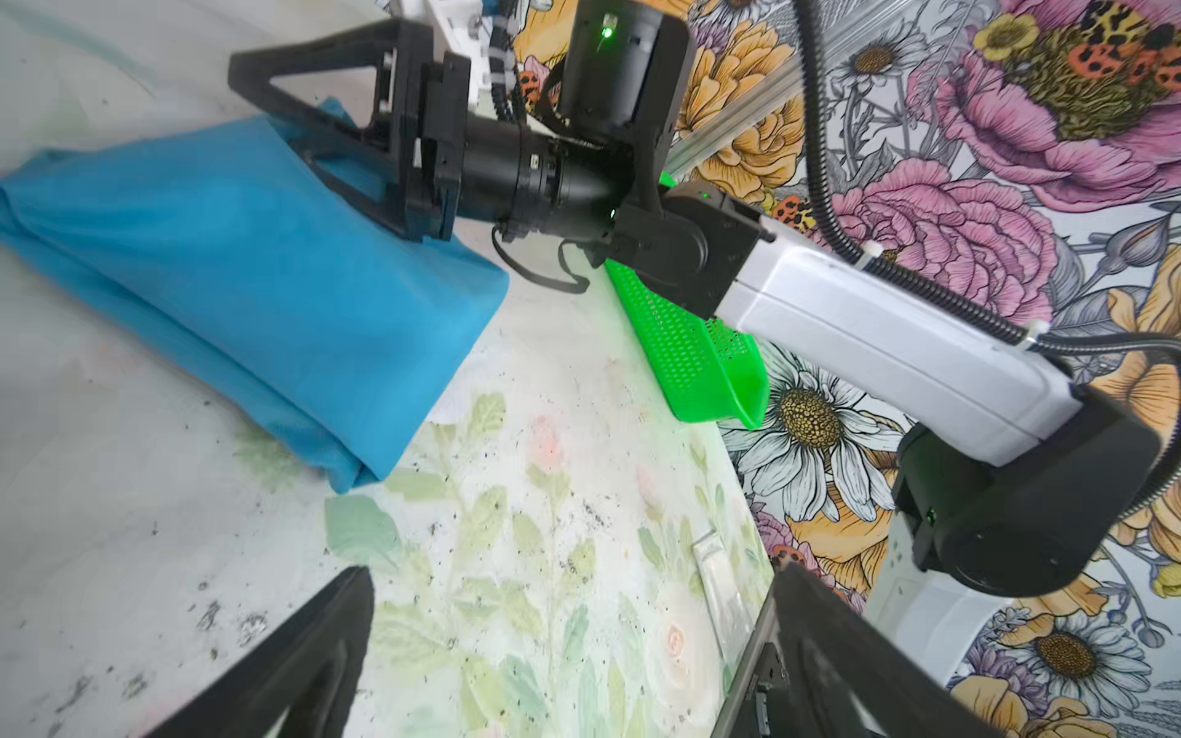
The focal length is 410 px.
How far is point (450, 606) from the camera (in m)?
0.237
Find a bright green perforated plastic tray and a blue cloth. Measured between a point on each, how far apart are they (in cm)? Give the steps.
Bright green perforated plastic tray: at (707, 362), depth ≈ 51.3 cm
Blue cloth: at (330, 321), depth ≈ 21.2 cm
Difference in the image plane ≈ 28.8 cm
Depth difference = 51.3 - 21.2 = 30.1 cm
Straight-line distance = √(difference in the image plane² + depth difference²) = √(28.8² + 30.1²) = 41.7 cm
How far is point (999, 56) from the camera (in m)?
0.576
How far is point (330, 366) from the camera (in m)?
0.209
